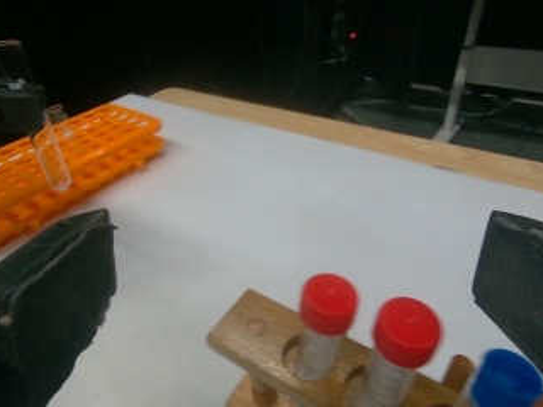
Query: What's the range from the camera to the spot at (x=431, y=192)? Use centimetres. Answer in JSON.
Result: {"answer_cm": 38.6}
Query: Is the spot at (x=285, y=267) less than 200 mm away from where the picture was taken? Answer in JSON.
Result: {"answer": false}
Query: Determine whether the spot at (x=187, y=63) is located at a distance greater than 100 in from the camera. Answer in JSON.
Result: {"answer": false}
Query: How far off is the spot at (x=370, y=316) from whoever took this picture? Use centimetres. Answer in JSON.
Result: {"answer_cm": 27.4}
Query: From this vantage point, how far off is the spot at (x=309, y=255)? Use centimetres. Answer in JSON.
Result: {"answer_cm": 32.7}
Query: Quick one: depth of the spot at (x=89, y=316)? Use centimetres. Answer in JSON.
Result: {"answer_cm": 7.5}
